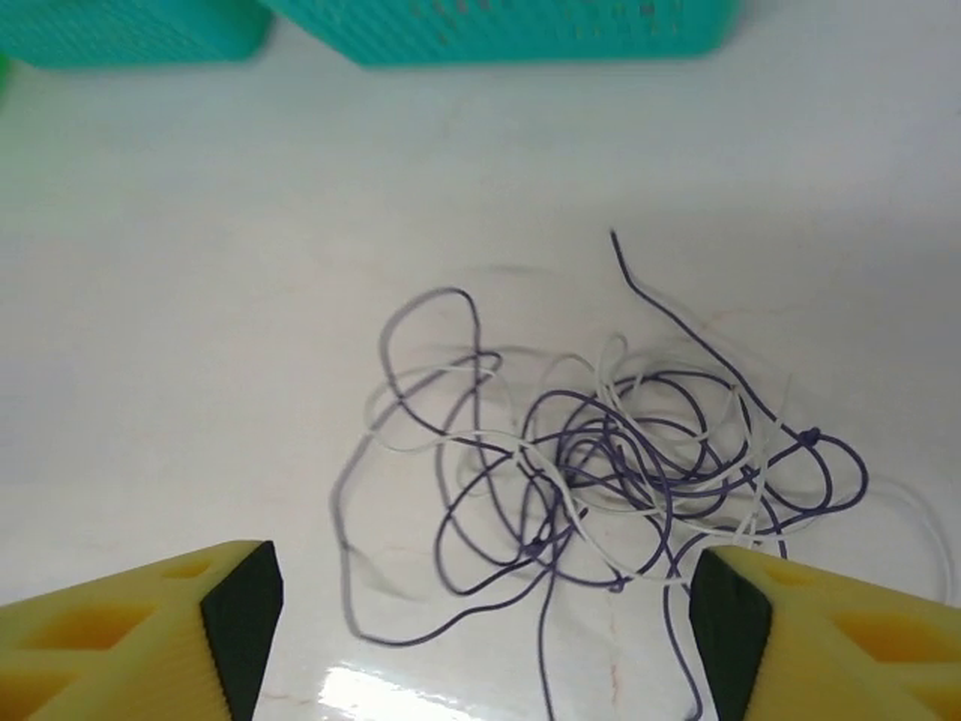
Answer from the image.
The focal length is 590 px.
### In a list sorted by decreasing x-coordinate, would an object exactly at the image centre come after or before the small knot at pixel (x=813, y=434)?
After

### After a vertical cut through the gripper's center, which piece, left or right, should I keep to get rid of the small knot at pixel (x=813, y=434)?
Left

